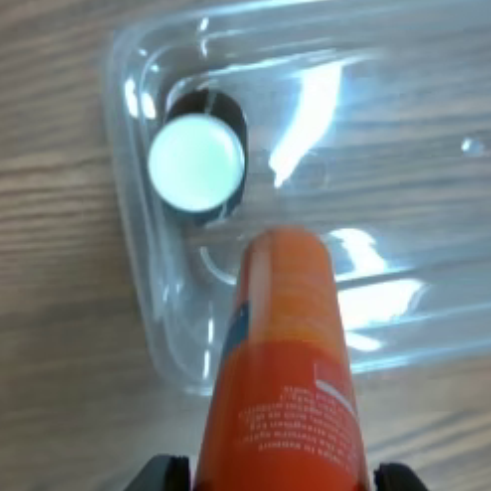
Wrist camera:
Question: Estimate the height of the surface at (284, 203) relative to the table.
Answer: 0 mm.

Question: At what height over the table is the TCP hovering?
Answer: 231 mm.

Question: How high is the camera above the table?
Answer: 319 mm.

